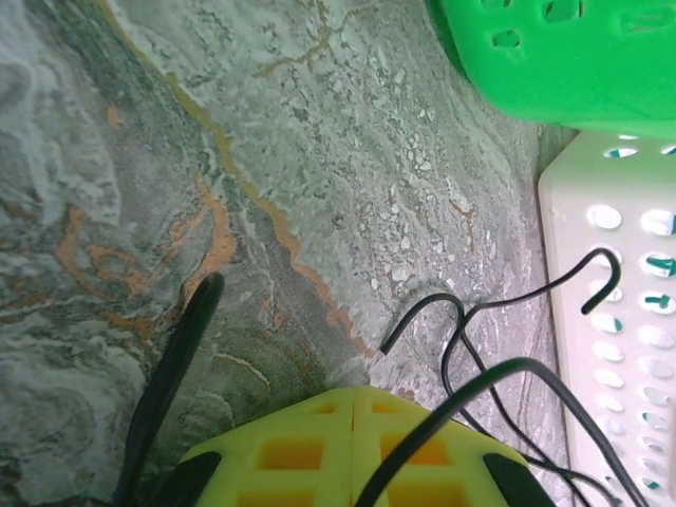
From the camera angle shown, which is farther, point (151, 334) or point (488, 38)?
point (488, 38)

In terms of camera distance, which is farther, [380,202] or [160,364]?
[380,202]

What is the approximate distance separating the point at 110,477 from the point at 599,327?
0.17 meters

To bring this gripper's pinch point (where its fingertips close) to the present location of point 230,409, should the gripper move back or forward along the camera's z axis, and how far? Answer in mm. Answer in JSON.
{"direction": "back", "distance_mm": 21}

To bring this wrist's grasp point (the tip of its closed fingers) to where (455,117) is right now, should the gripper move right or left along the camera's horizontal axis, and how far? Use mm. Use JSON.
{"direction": "right", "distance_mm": 26}

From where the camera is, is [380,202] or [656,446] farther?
[656,446]

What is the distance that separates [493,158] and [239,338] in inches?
3.36

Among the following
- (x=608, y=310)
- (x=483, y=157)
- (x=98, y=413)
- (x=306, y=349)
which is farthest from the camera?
(x=608, y=310)

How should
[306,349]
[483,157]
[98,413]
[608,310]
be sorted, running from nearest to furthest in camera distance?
[98,413]
[306,349]
[483,157]
[608,310]

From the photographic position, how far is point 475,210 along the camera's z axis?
0.374 ft

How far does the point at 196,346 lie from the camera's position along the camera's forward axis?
64 mm

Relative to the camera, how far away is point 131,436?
61mm

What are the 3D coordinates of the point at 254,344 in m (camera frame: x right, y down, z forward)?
(-0.016, 0.016, 0.073)

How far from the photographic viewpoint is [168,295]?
6.1 centimetres

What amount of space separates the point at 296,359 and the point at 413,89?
6.1 centimetres

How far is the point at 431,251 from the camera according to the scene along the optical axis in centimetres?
10.3

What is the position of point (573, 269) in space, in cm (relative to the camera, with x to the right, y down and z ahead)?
(8.6, 0.6, 15.4)

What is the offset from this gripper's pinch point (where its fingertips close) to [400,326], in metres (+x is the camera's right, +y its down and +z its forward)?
(0.012, -0.018, 0.005)

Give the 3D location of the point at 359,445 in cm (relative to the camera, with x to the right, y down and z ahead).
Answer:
(0.3, 3.1, 6.6)

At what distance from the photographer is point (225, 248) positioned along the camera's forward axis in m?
0.07

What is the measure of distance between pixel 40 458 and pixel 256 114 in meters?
0.06

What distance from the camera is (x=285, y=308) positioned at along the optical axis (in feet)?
0.25

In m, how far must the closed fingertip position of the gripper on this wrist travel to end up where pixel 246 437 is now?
0.03

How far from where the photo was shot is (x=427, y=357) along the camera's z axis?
11.0cm

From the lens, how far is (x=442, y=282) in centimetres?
10.8

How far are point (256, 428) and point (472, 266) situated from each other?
7.4 centimetres

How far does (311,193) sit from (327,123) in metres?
0.01
